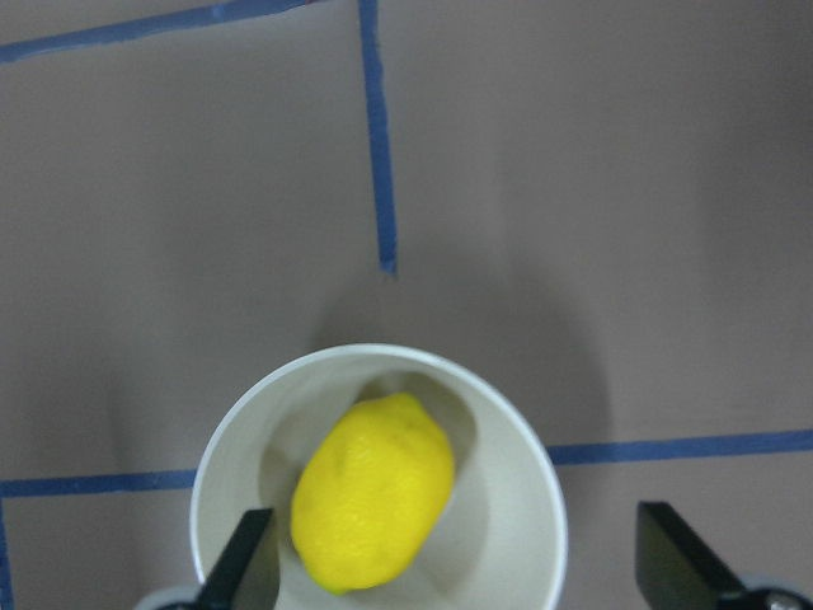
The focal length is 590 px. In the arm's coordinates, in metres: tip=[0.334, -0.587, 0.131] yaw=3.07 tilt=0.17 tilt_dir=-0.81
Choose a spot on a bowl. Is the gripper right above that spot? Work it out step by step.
Bowl: at (492, 553)
Going straight down, the gripper lands at: (470, 426)
Gap right in the picture ≈ 0.009 m
Gap up in the picture ≈ -0.060 m
Picture right, in the arm's axes = (cos(yaw), sin(yaw)) = (cos(3.07), sin(3.07)) = (-0.997, 0.072)
Picture up, in the arm's axes = (-sin(yaw), cos(yaw)) = (-0.072, -0.997)
Move = gap right * picture right + gap up * picture up = 0.009 * (-0.997, 0.072) + (-0.060) * (-0.072, -0.997) = (-0.005, 0.060) m
New position = tip + move = (0.334, -0.587) + (-0.005, 0.060) = (0.329, -0.527) m
Distance to move = sqrt((-0.005)^2 + 0.060^2) = 0.060 m
Lined up (within 0.02 m)? 0.060 >= 0.02, so no
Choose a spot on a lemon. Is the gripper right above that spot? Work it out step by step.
Lemon: at (374, 488)
Going straight down, the gripper lands at: (470, 426)
Gap right in the picture ≈ -0.039 m
Gap up in the picture ≈ -0.017 m
Picture right, in the arm's axes = (cos(yaw), sin(yaw)) = (cos(3.07), sin(3.07)) = (-0.997, 0.072)
Picture up, in the arm's axes = (-sin(yaw), cos(yaw)) = (-0.072, -0.997)
Move = gap right * picture right + gap up * picture up = -0.039 * (-0.997, 0.072) + (-0.017) * (-0.072, -0.997) = (0.040, 0.014) m
New position = tip + move = (0.334, -0.587) + (0.040, 0.014) = (0.374, -0.573) m
Distance to move = sqrt(0.040^2 + 0.014^2) = 0.042 m
Lined up (within 0.02 m)? 0.042 >= 0.02, so no
